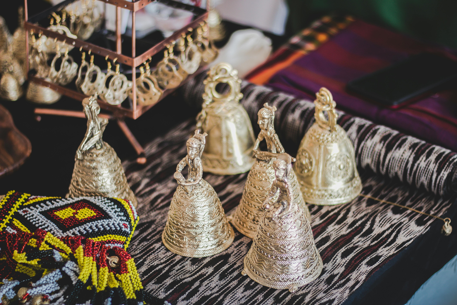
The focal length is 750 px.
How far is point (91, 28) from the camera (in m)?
0.85
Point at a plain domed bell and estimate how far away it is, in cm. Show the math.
Location: (327, 158)
Edge pixels: (321, 88), (330, 205)
Size in pixels = √((330 - 321)² + (205 - 88)²) = 117 px
Physical size ≈ 10.8 cm
Depth = focal length · physical size / size in pixels = 750 · 10.8 / 117 = 69.2 cm
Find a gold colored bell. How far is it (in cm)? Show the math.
Location: (282, 238)
Edge pixels: (282, 153), (283, 288)
Size in pixels = √((283 - 282)² + (288 - 153)²) = 135 px
Physical size ≈ 10.8 cm
Depth = focal length · physical size / size in pixels = 750 · 10.8 / 135 = 60.0 cm
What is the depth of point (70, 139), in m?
0.79
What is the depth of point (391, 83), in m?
0.84
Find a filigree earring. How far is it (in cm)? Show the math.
Location: (114, 85)
Edge pixels: (114, 58), (115, 104)
Size in pixels = √((115 - 114)² + (104 - 58)²) = 46 px
Physical size ≈ 4.3 cm
Depth = focal length · physical size / size in pixels = 750 · 4.3 / 46 = 70.1 cm
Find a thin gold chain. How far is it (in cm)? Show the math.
Location: (408, 207)
Edge pixels: (359, 194), (450, 221)
Size in pixels = √((450 - 359)² + (221 - 194)²) = 95 px
Physical size ≈ 8.8 cm
Depth = focal length · physical size / size in pixels = 750 · 8.8 / 95 = 69.5 cm
